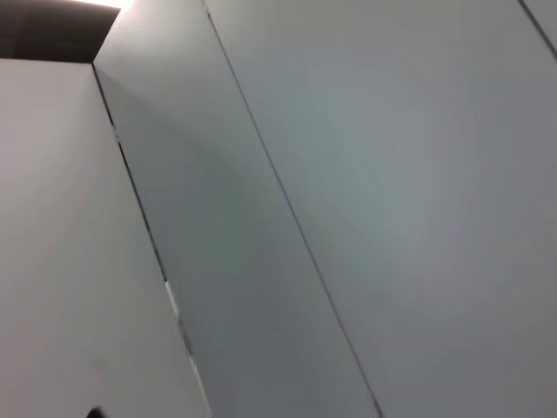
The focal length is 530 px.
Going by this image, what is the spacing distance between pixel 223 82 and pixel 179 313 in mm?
471

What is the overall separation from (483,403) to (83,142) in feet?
3.021

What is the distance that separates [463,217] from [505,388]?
18.9 cm

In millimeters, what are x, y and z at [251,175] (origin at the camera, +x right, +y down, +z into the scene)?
(-53, -56, 853)

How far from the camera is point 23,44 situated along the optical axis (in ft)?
9.965

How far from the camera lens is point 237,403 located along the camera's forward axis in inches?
37.42

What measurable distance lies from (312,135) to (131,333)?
0.537m

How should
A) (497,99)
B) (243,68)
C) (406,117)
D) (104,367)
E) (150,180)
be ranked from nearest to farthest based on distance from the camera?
(497,99), (406,117), (243,68), (104,367), (150,180)

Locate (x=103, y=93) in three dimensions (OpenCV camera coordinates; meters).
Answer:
(-0.414, -0.266, 1.213)

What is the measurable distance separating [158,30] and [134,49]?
0.101 m

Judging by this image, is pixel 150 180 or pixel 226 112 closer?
pixel 226 112

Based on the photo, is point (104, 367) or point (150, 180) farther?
point (150, 180)

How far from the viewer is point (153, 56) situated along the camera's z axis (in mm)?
1029

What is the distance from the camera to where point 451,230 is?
23.49 inches

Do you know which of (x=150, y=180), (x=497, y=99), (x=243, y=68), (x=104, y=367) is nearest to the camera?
(x=497, y=99)

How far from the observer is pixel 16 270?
94.0cm

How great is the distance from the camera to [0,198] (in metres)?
0.984

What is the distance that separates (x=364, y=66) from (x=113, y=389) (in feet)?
2.274

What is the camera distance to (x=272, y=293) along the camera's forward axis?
84.7cm

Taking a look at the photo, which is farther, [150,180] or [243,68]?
[150,180]

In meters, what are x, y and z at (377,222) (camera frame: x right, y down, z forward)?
(0.119, 0.016, 0.673)

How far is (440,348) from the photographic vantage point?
0.625 meters

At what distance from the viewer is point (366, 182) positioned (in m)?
0.678
